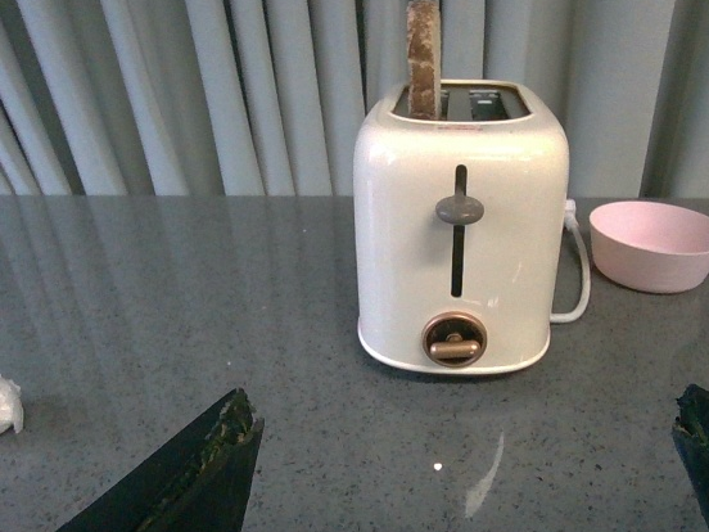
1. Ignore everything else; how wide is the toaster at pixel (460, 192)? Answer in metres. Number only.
0.120
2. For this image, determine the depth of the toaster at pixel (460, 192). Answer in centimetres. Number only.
26.8
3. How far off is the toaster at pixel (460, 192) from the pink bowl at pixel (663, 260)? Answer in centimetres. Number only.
23.2
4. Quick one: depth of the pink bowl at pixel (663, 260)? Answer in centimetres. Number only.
41.3
